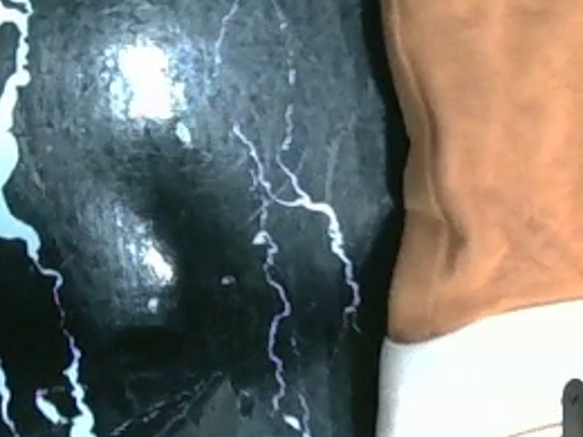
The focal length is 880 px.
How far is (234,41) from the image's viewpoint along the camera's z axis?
0.15 metres

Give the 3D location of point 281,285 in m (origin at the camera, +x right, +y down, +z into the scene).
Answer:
(-0.002, 0.013, 0.163)

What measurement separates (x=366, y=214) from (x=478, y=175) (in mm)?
22

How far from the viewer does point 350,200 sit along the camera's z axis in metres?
0.17

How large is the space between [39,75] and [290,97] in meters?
0.04

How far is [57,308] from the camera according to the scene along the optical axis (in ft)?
0.50

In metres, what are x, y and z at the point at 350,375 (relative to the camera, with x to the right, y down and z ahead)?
(0.012, 0.031, 0.171)

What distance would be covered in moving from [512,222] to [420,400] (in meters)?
0.04

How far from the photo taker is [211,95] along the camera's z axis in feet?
0.51

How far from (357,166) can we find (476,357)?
43mm

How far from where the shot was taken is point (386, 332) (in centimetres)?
17.3

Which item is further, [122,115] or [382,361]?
[382,361]

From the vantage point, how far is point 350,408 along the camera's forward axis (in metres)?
0.17

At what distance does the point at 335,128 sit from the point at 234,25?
0.03 m

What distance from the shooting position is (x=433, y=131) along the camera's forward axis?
0.515ft

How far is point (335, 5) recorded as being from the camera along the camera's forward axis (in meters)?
0.16

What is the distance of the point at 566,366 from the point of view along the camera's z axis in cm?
17.9

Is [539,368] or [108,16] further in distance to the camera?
[539,368]

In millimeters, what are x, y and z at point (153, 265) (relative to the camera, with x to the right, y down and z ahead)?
(-23, 8, 155)

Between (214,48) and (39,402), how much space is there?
0.219 ft
